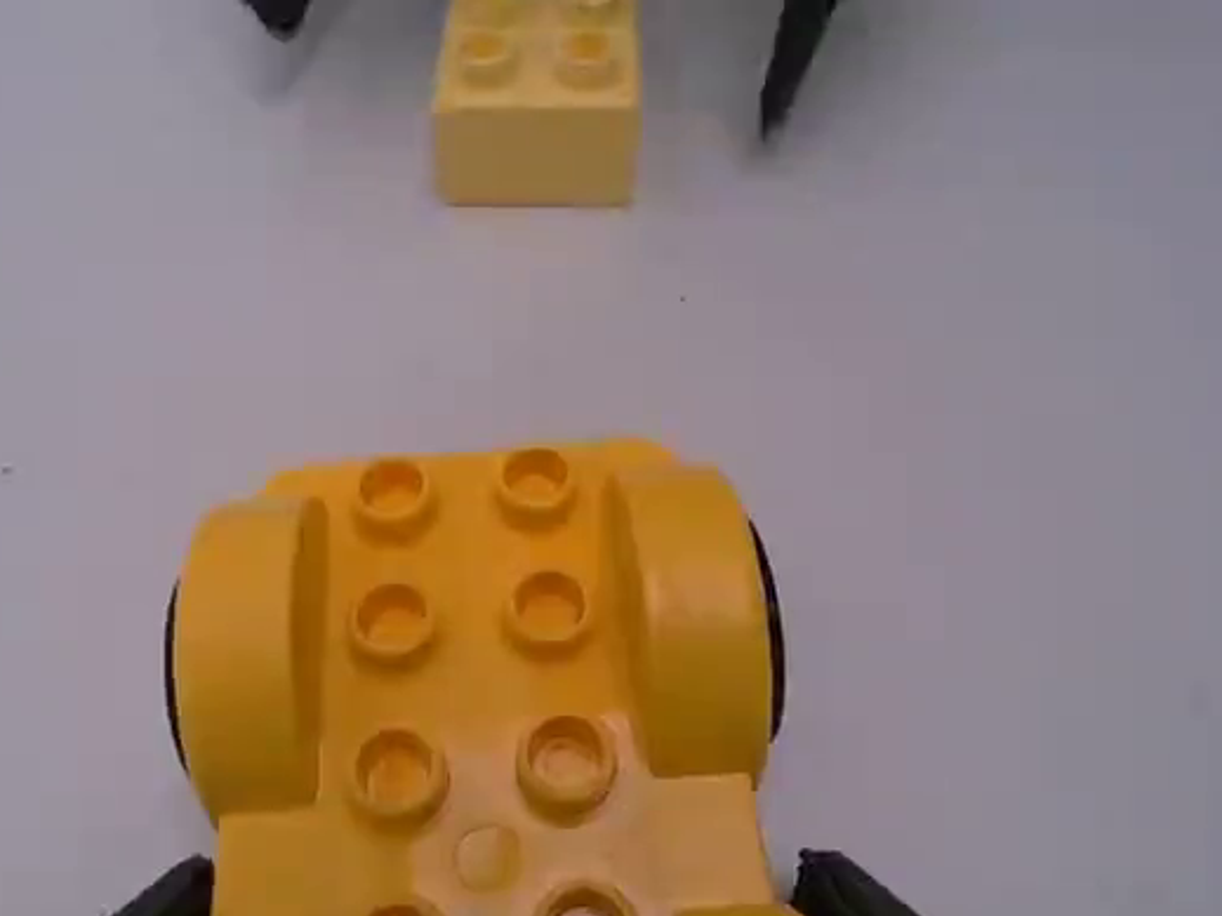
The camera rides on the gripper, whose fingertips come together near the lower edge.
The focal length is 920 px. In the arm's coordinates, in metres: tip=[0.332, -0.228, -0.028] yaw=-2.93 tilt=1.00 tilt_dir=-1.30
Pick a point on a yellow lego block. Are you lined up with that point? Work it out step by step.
Yellow lego block: at (535, 76)
Spot straight below the gripper: (517, 907)
Offset right in the picture ≈ 0.005 m
Offset up in the picture ≈ 0.123 m
Picture right, in the arm's axes = (cos(yaw), sin(yaw)) = (cos(-2.93), sin(-2.93)) = (-0.978, -0.210)
Picture up, in the arm's axes = (-sin(yaw), cos(yaw)) = (0.210, -0.978)
Move = offset right × picture right + offset up × picture up = 0.005 × (-0.978, -0.210) + 0.123 × (0.210, -0.978) = (0.021, -0.121) m
New position = tip + move = (0.332, -0.228) + (0.021, -0.121) = (0.353, -0.349) m
Length of the move = √(0.021² + (-0.121)²) = 0.123 m
Lined up (within 0.02 m)? 0.123 ≥ 0.02, so no
